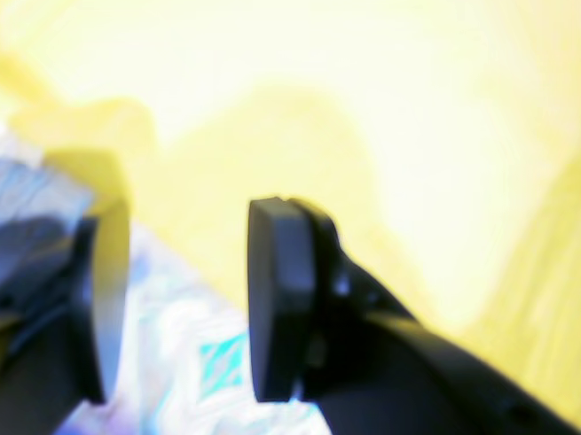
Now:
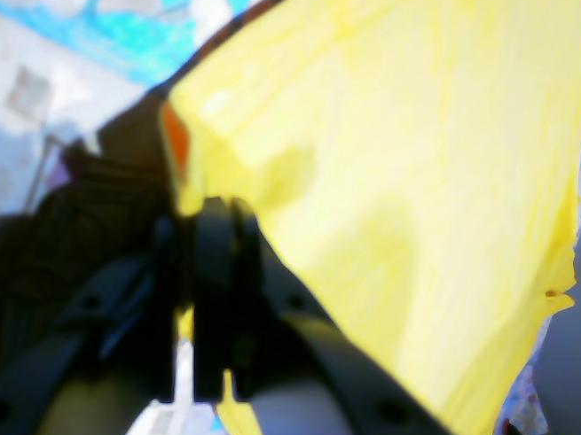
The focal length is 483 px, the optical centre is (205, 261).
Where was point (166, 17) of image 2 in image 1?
out of view
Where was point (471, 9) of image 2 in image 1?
out of view
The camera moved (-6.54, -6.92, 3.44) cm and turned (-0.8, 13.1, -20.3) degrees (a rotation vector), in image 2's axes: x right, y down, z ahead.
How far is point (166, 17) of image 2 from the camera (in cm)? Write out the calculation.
Same point in image 1: out of view, so can't triangulate
Depth by eye ≈ 9.6 cm
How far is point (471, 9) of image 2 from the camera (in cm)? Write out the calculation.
Same point in image 1: out of view, so can't triangulate
Depth by eye ≈ 19.1 cm
